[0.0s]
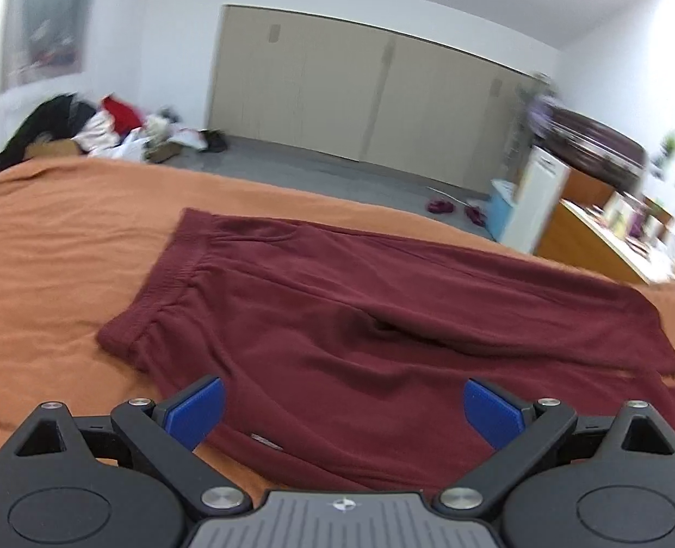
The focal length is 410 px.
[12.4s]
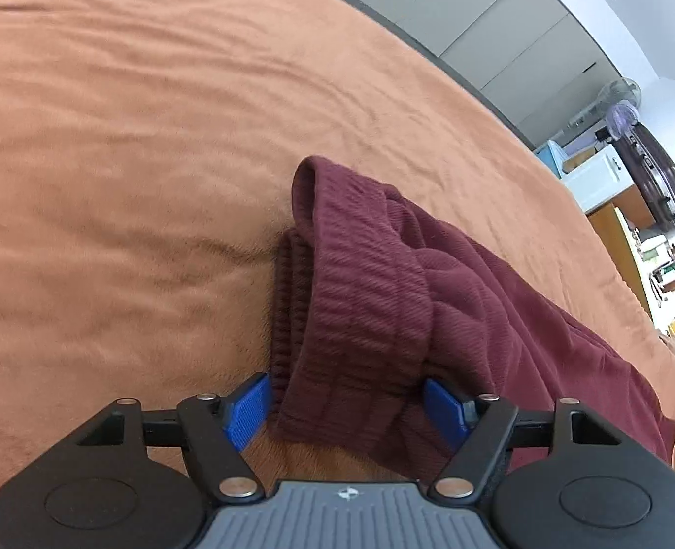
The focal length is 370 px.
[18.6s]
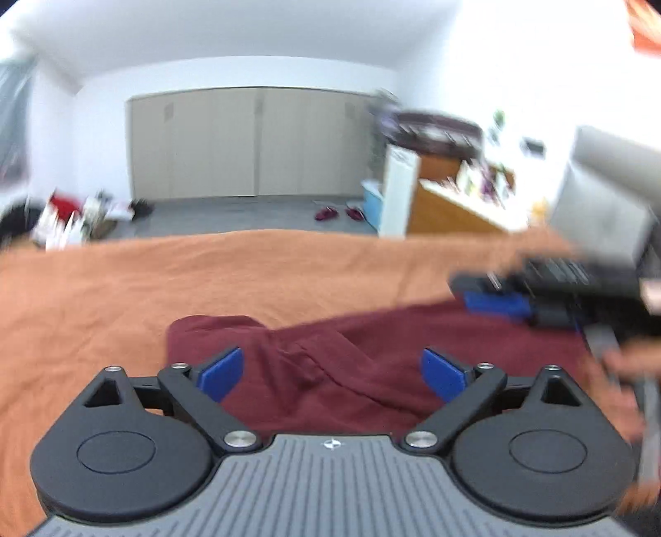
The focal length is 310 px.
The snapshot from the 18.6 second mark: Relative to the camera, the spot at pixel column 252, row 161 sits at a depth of 2725 mm.
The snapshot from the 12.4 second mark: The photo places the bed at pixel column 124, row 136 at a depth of 225 mm.
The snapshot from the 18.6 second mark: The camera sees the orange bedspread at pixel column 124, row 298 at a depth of 419 mm.
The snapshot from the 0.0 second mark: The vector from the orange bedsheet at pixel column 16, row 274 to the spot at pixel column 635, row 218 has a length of 1873 mm.
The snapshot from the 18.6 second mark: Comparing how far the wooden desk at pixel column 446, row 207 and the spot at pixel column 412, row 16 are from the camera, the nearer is the wooden desk at pixel column 446, row 207.
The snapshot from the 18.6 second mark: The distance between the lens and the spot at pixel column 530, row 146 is 1234 mm.
